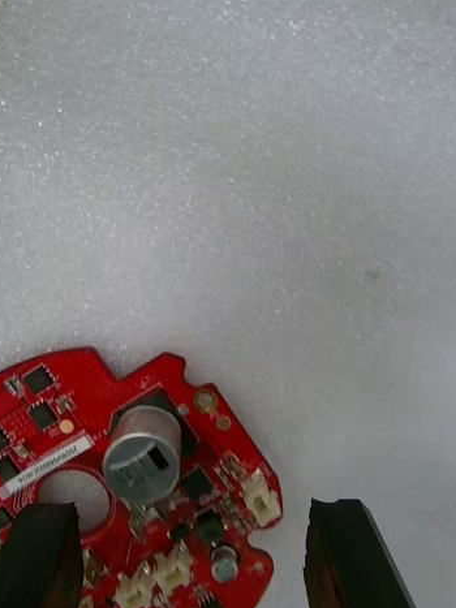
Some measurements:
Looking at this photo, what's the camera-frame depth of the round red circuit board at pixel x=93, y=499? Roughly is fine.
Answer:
Estimated at 13 cm.
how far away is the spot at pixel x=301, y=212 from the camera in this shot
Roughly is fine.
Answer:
The spot at pixel x=301, y=212 sits about 12 cm away.
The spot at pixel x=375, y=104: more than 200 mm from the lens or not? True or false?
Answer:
False
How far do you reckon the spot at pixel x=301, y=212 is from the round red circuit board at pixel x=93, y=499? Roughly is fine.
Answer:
Approximately 9 cm.
